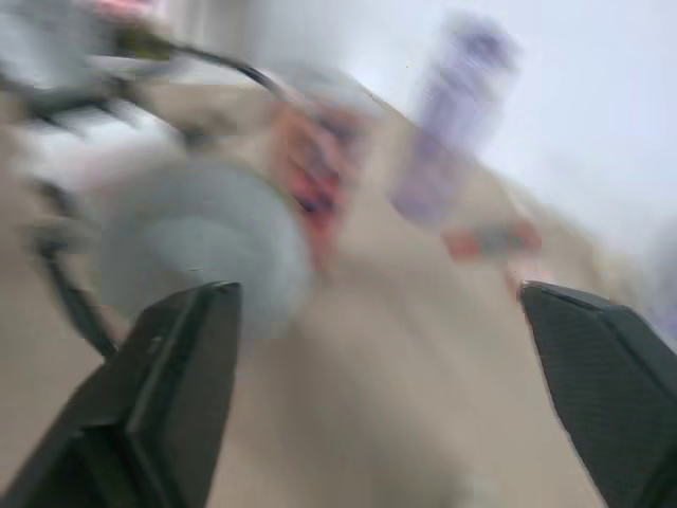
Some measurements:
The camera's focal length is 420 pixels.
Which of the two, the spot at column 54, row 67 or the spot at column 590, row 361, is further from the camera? the spot at column 54, row 67
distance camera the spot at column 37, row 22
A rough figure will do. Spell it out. nineteen centimetres
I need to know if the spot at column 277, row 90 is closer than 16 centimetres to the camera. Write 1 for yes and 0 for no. 0
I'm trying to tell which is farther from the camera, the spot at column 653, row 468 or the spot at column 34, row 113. the spot at column 34, row 113
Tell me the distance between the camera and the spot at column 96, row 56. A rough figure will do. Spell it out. twenty-one centimetres
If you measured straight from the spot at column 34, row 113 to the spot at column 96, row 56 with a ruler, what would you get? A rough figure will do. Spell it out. four centimetres
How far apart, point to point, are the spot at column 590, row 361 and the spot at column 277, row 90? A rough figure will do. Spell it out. twenty-five centimetres
